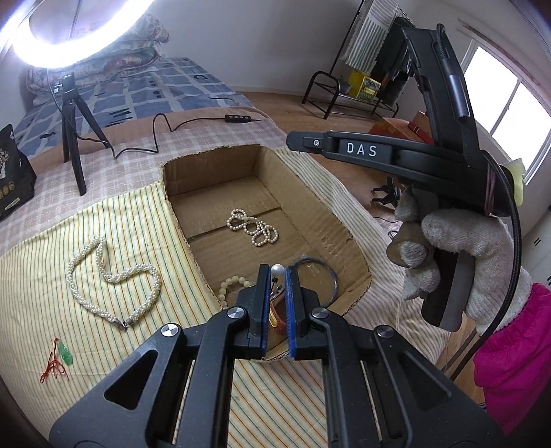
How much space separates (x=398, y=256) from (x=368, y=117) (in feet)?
9.111

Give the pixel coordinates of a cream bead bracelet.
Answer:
(232, 284)

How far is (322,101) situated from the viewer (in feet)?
6.543

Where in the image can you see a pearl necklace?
(114, 279)

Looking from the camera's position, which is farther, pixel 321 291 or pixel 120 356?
pixel 321 291

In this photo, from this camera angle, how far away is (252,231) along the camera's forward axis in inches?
11.46

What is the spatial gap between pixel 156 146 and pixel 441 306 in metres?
0.477

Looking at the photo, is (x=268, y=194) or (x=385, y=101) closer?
(x=268, y=194)

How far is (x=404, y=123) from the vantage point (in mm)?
1506

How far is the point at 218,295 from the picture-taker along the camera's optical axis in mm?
213

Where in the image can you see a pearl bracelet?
(253, 227)

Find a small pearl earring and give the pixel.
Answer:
(277,270)

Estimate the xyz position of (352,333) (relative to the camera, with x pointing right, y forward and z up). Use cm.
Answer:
(2.9, 6.8, -4.4)

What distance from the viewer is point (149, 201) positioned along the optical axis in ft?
0.894

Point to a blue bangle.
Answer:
(324, 276)

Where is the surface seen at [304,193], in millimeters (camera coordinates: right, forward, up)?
(40, 294, 34)

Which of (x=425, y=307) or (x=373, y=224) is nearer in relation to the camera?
(x=425, y=307)

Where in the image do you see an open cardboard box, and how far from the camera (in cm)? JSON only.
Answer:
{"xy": [344, 238], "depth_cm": 26.3}

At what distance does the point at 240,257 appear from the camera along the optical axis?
260mm

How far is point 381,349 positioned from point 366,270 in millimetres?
195

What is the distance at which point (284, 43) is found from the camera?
137.7cm

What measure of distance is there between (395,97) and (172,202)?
259.5 centimetres

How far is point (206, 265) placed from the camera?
238 millimetres
